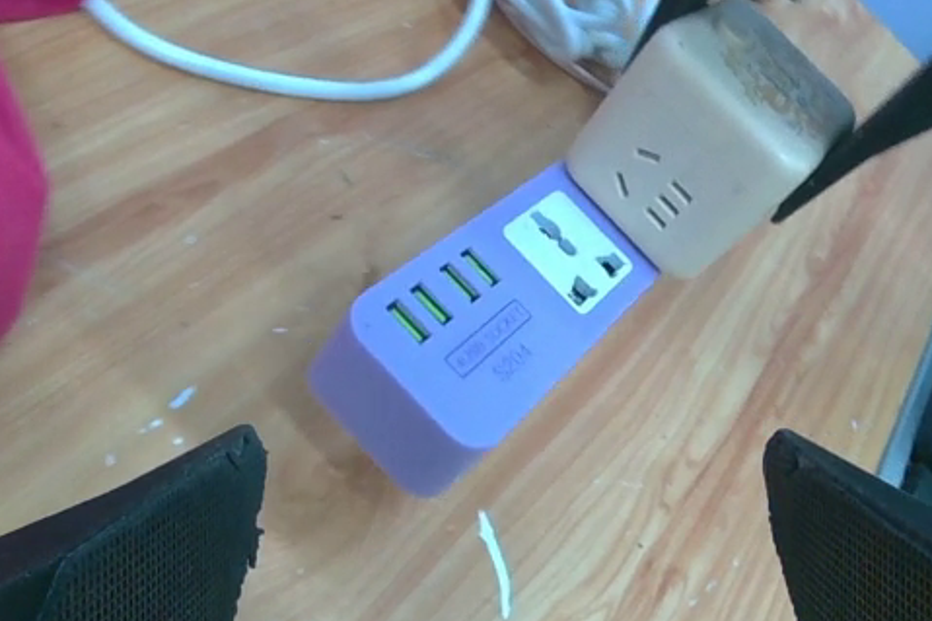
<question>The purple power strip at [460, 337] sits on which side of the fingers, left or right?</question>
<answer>I'm going with left.</answer>
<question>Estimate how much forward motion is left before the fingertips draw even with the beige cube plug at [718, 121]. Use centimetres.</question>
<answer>Still 10.7 centimetres.</answer>
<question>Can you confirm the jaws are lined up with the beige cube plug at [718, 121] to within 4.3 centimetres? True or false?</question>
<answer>false</answer>
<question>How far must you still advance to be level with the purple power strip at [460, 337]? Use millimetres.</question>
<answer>Approximately 53 millimetres.</answer>
